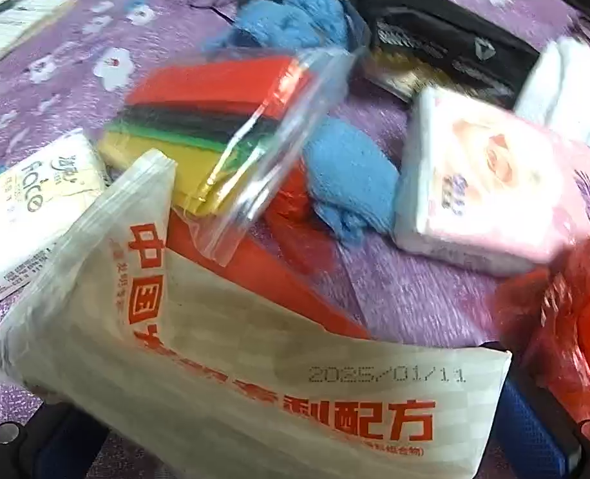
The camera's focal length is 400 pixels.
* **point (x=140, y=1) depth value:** 225 millimeters
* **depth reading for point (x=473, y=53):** 134 millimeters
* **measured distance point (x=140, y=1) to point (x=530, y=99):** 248 millimeters
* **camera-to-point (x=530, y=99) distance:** 128 millimeters
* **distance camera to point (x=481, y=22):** 134 millimeters
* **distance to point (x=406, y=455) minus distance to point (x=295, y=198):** -40 millimeters
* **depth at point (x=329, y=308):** 109 millimeters
